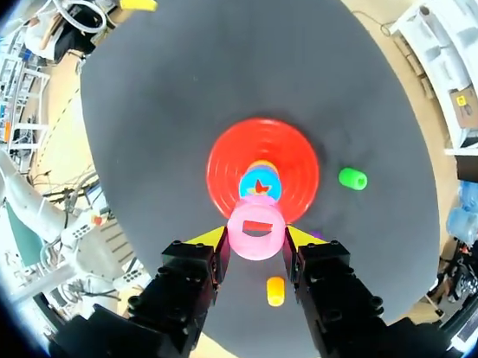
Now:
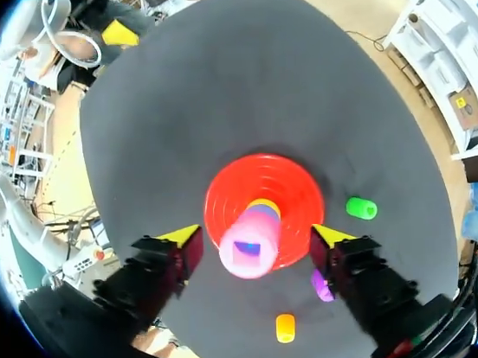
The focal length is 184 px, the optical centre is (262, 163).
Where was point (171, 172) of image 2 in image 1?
[174, 133]
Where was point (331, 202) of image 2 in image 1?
[325, 169]
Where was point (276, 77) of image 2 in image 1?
[282, 49]
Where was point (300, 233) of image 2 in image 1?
[295, 197]
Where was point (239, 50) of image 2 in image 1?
[247, 21]
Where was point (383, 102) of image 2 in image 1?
[382, 84]
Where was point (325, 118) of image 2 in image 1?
[325, 92]
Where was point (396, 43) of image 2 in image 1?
[403, 31]
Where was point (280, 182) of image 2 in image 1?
[279, 146]
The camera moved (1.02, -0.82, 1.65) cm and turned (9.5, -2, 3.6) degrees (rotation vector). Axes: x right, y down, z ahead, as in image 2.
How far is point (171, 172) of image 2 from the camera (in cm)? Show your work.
Match in image 1: (174, 133)
Lens distortion: too large to triangulate
Depth ≈ 27.7 cm
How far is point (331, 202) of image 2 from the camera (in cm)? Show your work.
Match in image 1: (325, 169)
Lens distortion: too large to triangulate
Depth ≈ 25.6 cm
